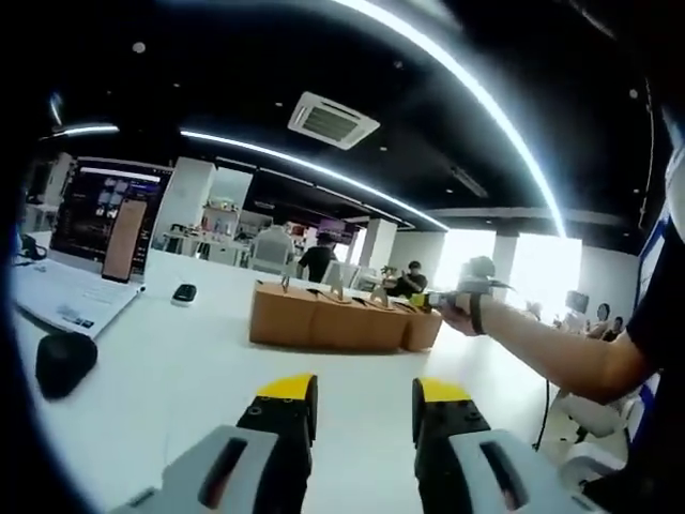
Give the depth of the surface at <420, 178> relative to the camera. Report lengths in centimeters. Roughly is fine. The surface at <420, 178> sits about 361cm away.
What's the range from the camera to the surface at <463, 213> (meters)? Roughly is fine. About 4.32m from the camera.
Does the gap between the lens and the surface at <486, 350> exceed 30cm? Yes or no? yes
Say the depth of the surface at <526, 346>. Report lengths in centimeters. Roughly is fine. The camera is 27cm from the surface at <526, 346>.
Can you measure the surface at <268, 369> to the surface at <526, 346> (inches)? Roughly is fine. It comes to 15in.
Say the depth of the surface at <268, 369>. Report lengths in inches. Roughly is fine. Approximately 10in.
